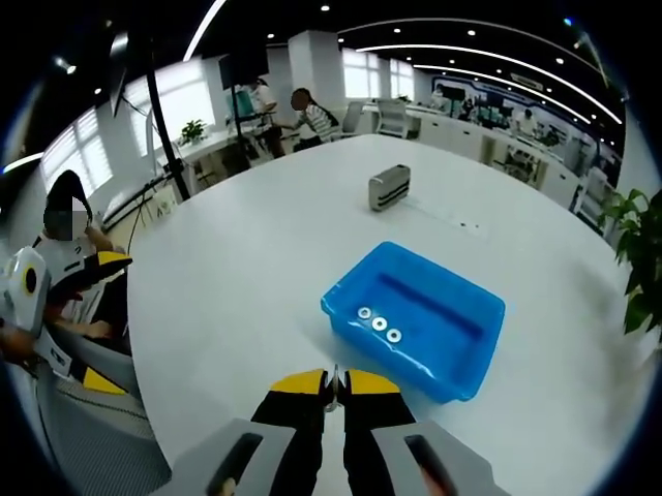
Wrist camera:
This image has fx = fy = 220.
Operator: Does the point at (385,262) lie farther from the camera than the point at (185,273)?
Robot: no
Operator: does the point at (488,406) sit closer to the lens than the point at (191,334) does
Robot: yes
Operator: Work out how far the point at (251,388) is from the camera's viewpoint. (in metres)
Robot: 0.189 metres
Operator: The point at (256,299) vs the point at (341,93): is the first one nearer the camera?
Robot: yes
